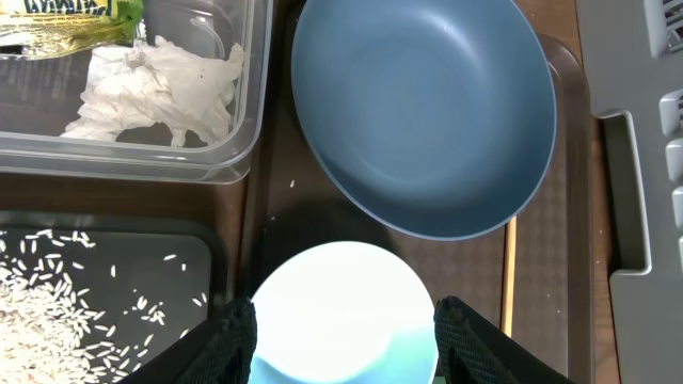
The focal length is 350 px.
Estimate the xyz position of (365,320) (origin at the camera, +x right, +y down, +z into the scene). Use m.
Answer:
(0.015, 0.089, 0.241)

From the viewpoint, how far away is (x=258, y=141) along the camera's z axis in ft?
0.768

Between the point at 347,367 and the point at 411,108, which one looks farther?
the point at 411,108

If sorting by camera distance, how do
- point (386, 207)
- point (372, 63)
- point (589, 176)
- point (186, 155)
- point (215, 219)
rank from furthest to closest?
point (589, 176) → point (372, 63) → point (386, 207) → point (215, 219) → point (186, 155)

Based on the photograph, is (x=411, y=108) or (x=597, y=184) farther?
(x=597, y=184)

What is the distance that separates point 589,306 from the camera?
306 mm

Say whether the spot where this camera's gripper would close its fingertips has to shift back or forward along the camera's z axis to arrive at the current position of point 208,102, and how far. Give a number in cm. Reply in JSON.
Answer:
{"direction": "forward", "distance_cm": 8.0}

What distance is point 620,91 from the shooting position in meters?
0.320

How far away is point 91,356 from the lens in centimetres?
19.0

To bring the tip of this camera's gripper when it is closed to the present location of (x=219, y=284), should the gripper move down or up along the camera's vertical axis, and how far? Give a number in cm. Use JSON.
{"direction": "down", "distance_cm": 2.4}

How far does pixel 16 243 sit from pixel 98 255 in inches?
1.53

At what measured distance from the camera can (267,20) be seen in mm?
138

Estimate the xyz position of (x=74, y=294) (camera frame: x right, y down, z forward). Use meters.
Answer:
(-0.151, 0.057, 0.191)

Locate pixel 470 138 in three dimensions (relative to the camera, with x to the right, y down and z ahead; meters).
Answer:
(0.105, -0.046, 0.290)

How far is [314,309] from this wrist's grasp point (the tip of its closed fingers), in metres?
0.144

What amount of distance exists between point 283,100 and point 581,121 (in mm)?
285

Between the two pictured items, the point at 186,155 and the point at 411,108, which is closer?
the point at 186,155

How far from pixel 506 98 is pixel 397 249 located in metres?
0.151

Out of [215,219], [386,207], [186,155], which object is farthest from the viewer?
[386,207]

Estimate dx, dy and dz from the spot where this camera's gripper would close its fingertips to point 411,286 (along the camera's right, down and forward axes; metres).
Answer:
(0.042, 0.024, 0.118)

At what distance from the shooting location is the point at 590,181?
326 mm

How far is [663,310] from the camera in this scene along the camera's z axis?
294 mm

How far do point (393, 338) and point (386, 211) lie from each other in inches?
3.39

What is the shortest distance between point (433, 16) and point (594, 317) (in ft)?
0.955

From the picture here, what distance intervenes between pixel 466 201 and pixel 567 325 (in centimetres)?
16.0

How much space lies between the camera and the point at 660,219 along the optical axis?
29.4cm

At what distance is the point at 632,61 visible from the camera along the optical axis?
1.019ft
